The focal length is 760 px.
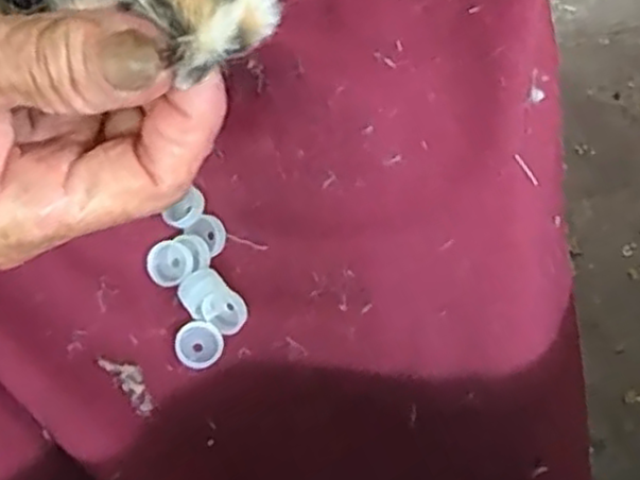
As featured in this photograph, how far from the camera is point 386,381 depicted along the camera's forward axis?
9.73 inches

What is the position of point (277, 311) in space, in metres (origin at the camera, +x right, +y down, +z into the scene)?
(-0.015, 0.025, 0.272)

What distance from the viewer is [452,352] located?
238 mm

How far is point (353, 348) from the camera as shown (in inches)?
9.92

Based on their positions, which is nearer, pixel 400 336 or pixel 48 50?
pixel 48 50

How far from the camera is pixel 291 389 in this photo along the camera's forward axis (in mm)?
276

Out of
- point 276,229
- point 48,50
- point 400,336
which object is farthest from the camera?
point 276,229

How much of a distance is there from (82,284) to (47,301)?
1.3cm

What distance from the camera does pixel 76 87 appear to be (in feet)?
0.600

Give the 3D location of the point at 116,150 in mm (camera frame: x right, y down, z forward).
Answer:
(-51, -23, 195)

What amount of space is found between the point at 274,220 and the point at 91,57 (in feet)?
0.333

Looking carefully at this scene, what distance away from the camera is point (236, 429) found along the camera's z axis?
0.885ft

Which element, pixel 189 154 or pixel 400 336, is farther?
pixel 400 336

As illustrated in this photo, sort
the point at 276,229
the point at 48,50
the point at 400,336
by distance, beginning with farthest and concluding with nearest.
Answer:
the point at 276,229 > the point at 400,336 > the point at 48,50

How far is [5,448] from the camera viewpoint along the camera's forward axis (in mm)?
246

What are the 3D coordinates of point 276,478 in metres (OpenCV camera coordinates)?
(-0.015, 0.081, 0.262)

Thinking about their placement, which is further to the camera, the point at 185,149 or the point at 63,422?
the point at 63,422

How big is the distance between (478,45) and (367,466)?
0.478 ft

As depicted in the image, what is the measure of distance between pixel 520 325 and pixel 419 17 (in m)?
0.107

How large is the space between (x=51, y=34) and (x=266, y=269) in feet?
0.393

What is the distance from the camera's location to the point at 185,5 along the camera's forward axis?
0.550 ft

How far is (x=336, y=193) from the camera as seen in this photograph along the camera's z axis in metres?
0.248
